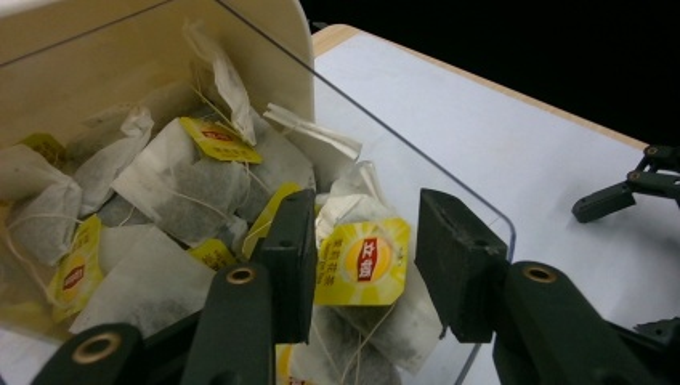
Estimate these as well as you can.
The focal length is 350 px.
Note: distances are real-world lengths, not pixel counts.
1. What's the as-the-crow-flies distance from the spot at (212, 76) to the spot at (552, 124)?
0.361m
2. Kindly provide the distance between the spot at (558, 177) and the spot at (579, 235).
0.063m
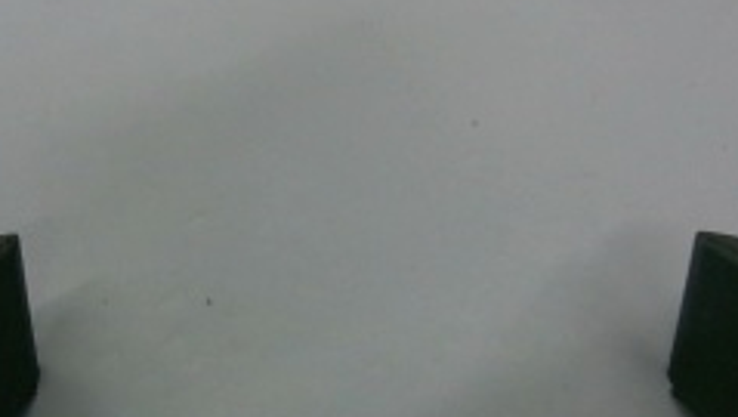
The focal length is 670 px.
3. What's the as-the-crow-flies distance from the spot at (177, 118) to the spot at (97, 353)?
0.043m
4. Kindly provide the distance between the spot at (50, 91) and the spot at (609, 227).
0.100m
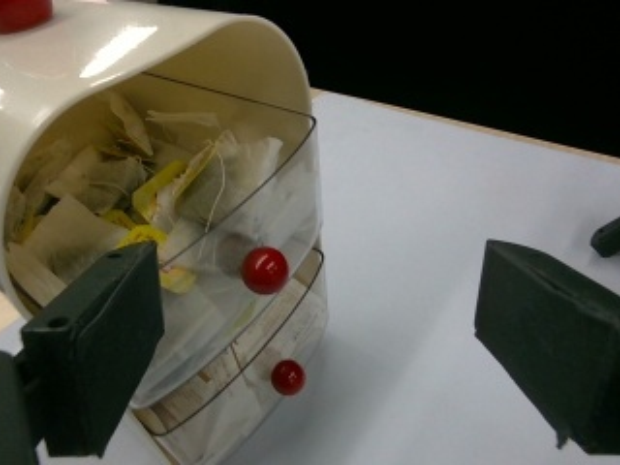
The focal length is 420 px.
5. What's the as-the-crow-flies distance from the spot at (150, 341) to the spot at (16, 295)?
0.032m
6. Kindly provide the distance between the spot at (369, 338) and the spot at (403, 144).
0.245m
